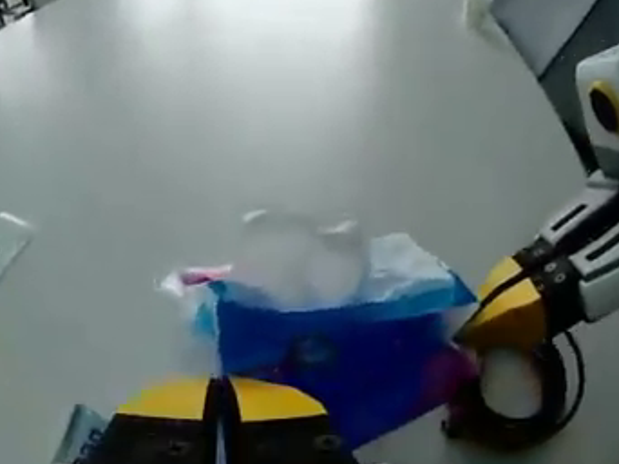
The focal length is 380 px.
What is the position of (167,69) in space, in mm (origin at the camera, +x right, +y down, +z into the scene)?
(-183, -214, 450)

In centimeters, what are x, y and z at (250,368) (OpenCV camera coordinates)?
(-1.9, 4.9, 12.9)

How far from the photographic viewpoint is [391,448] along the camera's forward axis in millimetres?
209

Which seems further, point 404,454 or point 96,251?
point 96,251

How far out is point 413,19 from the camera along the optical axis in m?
0.629

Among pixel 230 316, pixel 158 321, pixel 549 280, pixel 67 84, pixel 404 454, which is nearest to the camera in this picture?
pixel 230 316

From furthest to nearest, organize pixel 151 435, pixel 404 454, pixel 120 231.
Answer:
pixel 120 231, pixel 404 454, pixel 151 435

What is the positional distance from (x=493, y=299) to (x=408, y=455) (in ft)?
0.357

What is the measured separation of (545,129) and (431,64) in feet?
0.626

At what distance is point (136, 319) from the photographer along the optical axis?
246mm

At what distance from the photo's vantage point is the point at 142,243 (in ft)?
0.936

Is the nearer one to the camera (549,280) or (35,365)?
(549,280)

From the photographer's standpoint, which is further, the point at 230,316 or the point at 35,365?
the point at 35,365

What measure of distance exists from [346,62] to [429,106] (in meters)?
0.132

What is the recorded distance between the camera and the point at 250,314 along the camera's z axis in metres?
0.129

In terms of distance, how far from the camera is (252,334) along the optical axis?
0.424ft

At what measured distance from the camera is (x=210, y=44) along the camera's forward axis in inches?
19.63

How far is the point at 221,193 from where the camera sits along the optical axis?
1.058 ft

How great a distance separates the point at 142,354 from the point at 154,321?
0.026 meters

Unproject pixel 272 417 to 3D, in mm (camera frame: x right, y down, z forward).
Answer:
(-7, 45, 85)

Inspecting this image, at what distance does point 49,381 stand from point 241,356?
0.600 feet

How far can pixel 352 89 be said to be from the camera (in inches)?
17.20

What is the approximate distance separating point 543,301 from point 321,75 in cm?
38.8
